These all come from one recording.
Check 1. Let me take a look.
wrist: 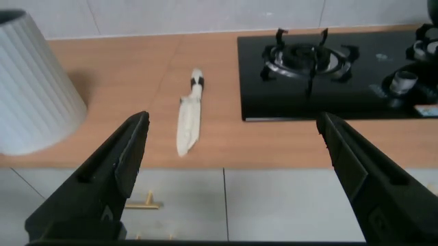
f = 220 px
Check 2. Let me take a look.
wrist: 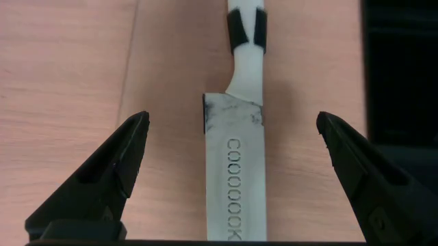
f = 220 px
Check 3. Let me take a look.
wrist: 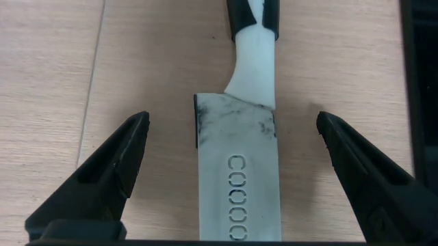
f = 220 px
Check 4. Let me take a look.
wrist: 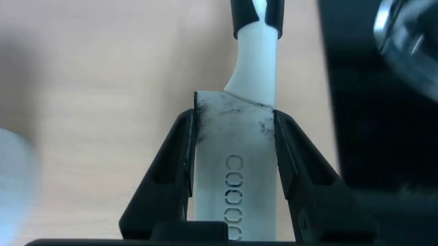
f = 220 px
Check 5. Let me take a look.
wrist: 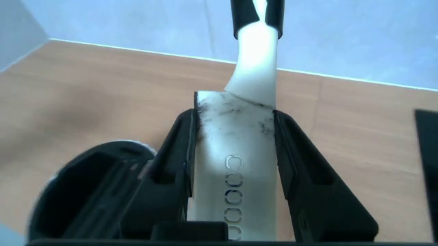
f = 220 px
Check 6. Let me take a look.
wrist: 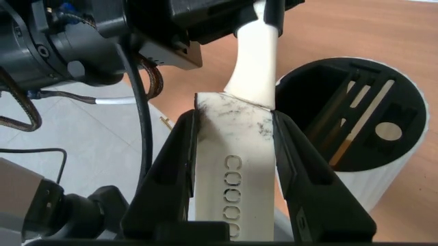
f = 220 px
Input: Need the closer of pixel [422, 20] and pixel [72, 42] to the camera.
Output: pixel [72, 42]
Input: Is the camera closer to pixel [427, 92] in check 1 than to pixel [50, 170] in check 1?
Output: no
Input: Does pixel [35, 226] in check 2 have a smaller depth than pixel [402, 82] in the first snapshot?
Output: yes
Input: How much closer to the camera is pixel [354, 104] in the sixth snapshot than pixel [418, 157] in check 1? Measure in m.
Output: 0.144 m
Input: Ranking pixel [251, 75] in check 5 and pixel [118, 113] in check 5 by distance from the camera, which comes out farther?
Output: pixel [118, 113] in check 5
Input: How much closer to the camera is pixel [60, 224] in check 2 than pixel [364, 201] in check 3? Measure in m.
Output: 0.028 m
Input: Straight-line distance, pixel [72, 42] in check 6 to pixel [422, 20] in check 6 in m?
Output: 0.659 m
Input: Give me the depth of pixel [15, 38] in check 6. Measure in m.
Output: 0.178 m
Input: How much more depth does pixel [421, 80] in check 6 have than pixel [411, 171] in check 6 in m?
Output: 0.079 m
